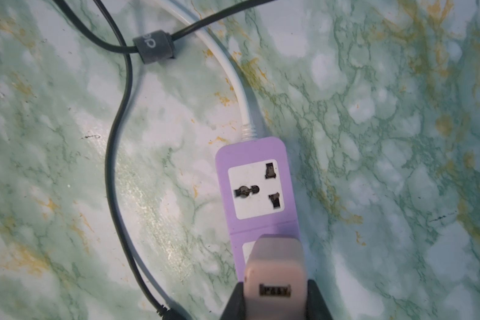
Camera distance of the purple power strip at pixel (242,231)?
137 millimetres.
